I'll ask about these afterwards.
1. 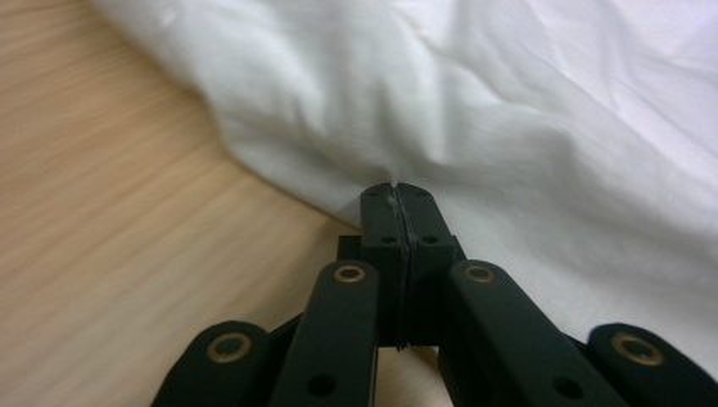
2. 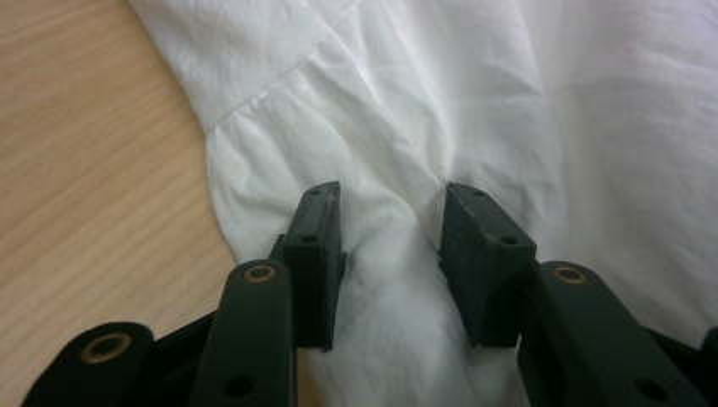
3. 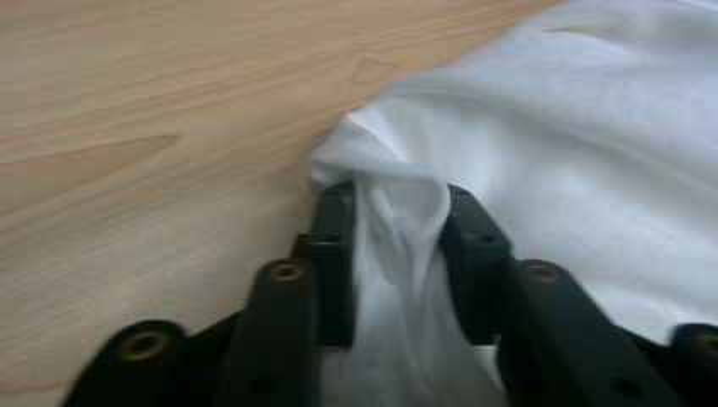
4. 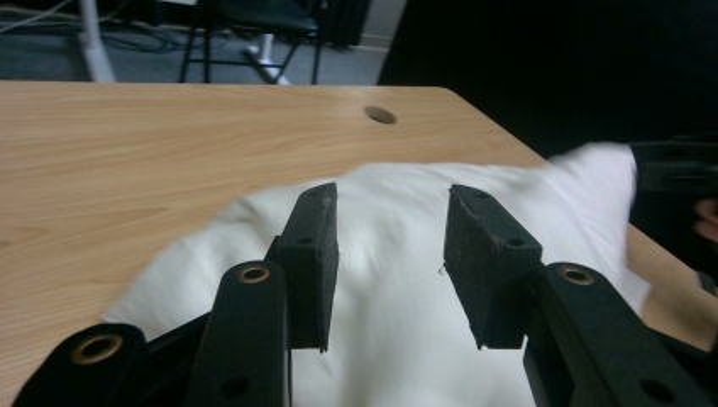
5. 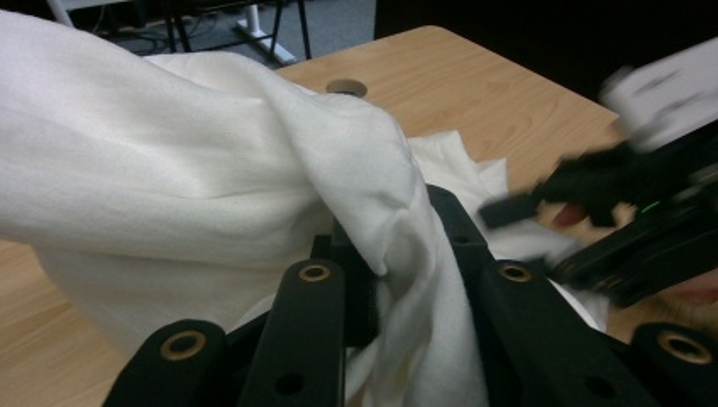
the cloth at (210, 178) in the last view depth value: 12.3 cm
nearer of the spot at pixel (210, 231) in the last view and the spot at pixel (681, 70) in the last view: the spot at pixel (210, 231) in the last view
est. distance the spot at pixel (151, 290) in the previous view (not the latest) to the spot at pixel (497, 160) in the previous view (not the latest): 46.6 cm
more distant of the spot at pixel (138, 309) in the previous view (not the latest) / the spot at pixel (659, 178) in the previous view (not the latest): the spot at pixel (659, 178) in the previous view (not the latest)
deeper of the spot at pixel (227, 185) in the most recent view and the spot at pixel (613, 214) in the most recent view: the spot at pixel (613, 214) in the most recent view
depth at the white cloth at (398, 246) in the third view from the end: 9.0 cm
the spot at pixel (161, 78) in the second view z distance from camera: 14.7 cm
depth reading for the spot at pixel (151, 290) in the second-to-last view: 22.4 cm
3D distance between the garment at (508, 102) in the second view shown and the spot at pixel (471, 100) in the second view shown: 1.3 cm
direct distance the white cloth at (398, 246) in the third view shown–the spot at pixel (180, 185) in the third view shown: 6.7 cm
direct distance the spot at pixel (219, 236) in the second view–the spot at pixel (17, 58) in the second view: 12.3 cm
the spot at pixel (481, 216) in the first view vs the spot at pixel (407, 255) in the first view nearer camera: the spot at pixel (407, 255) in the first view
